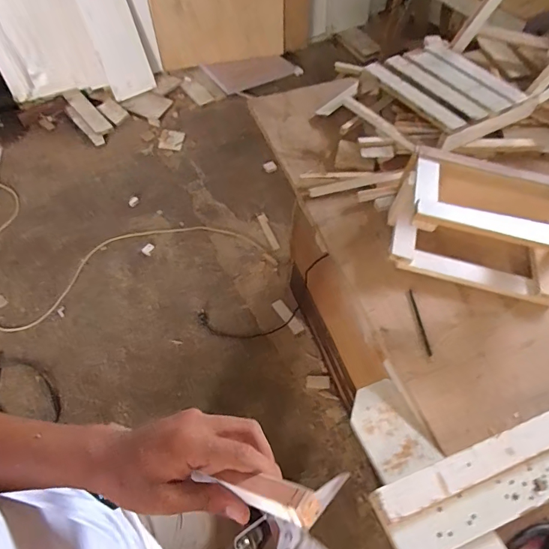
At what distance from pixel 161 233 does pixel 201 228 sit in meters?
0.19

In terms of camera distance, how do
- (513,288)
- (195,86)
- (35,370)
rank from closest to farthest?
(513,288)
(35,370)
(195,86)

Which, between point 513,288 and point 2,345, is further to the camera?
point 2,345

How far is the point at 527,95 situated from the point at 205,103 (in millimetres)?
1737

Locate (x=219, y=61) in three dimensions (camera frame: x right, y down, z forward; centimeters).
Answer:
(-33.6, -125.6, 256.1)

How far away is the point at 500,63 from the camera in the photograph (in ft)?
4.46

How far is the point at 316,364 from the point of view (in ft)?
5.09

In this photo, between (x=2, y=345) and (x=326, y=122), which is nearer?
(x=326, y=122)

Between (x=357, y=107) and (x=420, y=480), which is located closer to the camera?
(x=420, y=480)

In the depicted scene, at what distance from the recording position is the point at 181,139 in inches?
87.95

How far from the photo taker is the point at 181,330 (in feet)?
5.31

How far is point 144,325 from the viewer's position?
161.0 cm

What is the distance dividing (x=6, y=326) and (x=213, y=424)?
5.399 ft

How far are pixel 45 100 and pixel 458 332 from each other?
247.8 centimetres

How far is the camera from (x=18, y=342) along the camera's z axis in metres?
1.55

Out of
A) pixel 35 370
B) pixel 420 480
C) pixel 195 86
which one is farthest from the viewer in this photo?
pixel 195 86

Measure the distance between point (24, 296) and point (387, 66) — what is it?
1.59m

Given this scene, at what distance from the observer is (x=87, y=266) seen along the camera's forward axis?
1.78 m

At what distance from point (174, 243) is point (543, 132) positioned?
1395mm

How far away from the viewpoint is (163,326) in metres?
1.62

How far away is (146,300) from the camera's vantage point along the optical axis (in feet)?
5.55

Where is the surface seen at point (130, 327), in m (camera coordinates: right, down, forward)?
(-0.584, 0.220, 1.603)

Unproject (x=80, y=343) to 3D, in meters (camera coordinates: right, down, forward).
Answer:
(-0.762, 0.274, 1.542)
